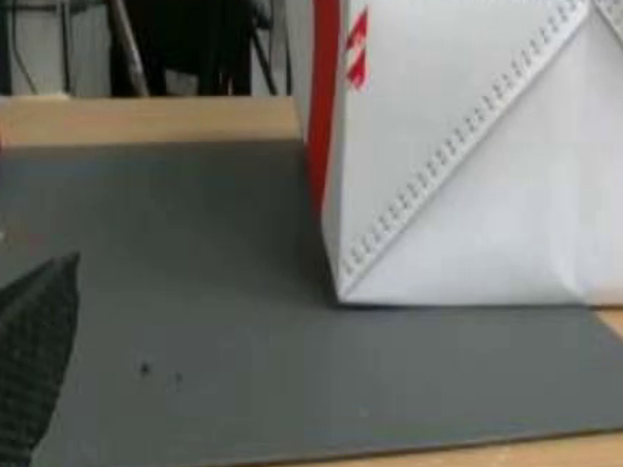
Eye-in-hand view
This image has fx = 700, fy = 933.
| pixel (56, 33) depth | 178.9cm |
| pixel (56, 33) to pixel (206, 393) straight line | 174.0cm |
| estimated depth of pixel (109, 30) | 261.2cm |
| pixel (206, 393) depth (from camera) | 22.3cm |
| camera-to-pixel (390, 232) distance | 27.1cm |
